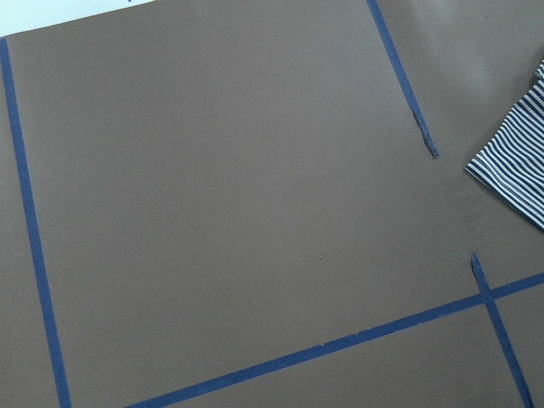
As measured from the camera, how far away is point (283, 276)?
0.380 meters

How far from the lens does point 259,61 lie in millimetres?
426

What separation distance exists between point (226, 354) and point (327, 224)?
0.509 ft

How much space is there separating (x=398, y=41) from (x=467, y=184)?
0.572 feet

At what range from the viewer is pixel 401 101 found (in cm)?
42.1

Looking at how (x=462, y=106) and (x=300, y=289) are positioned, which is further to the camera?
(x=462, y=106)

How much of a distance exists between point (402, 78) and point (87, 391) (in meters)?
0.439

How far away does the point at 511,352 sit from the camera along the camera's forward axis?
37.2cm

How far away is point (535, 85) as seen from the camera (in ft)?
1.375

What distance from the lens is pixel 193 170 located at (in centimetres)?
39.9

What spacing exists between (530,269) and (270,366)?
0.271 metres

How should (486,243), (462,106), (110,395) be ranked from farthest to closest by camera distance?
(462,106)
(486,243)
(110,395)

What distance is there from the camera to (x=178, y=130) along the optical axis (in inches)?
16.05

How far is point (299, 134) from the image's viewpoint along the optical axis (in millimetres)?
411

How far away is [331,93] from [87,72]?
0.849 ft

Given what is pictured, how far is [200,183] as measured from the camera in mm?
397

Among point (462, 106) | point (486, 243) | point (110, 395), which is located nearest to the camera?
point (110, 395)

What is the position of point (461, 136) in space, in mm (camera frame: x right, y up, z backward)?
(199, 73, -415)

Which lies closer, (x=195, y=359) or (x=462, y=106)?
(x=195, y=359)

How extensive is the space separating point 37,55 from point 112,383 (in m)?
0.345

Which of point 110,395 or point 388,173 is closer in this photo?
point 110,395

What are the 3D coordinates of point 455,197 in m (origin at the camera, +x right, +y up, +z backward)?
(0.185, 0.009, -0.401)

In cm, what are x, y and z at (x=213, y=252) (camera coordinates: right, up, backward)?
(-5.7, -4.4, -38.3)
